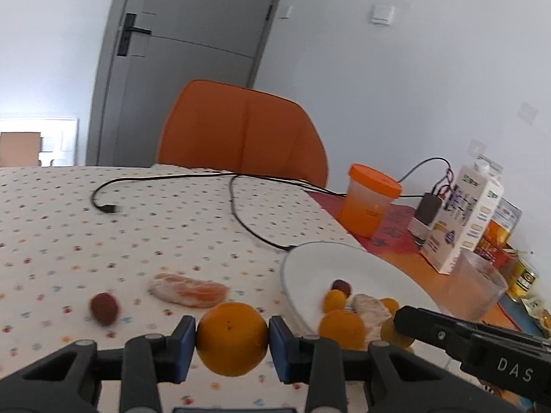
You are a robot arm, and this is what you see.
[request] need width of the peeled citrus segment
[reply] 1.0 inches or so.
[request] How far off is the tabletop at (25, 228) from whoever took this picture?
[reply] I'd estimate 12.0 inches.
[request] What's nearer the camera in this picture, the peeled citrus segment or the mandarin?
[reply] The mandarin is nearer the lens.
[request] Which one is deeper in the image, the red lychee-like fruit or the white plate?
[reply] It's the white plate.
[request] Need to know how long the peeled citrus segment is before moving on.
[reply] Around 2.8 inches, longest side.
